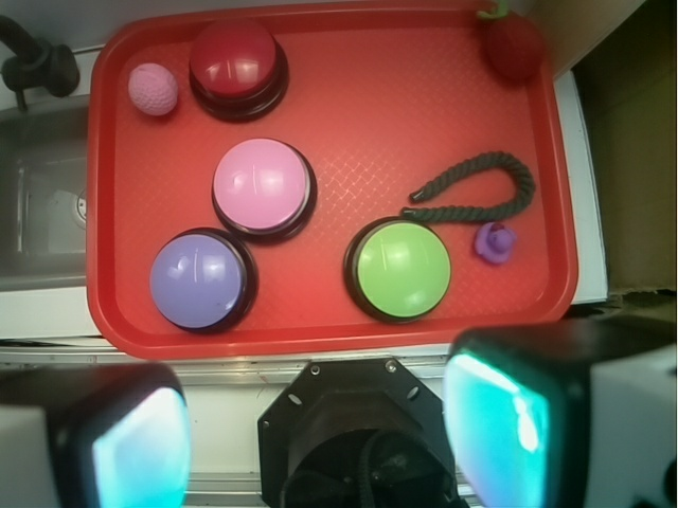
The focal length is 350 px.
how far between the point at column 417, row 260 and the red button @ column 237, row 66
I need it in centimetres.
About 20.9 cm.
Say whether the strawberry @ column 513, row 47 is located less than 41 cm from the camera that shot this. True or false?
True.
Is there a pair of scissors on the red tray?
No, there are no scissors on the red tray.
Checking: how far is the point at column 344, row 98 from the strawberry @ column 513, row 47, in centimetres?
About 15.2 cm.
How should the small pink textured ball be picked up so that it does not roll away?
Grip it gently from opposite sides.
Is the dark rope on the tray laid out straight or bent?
The dark rope is bent into a U-shaped curve.
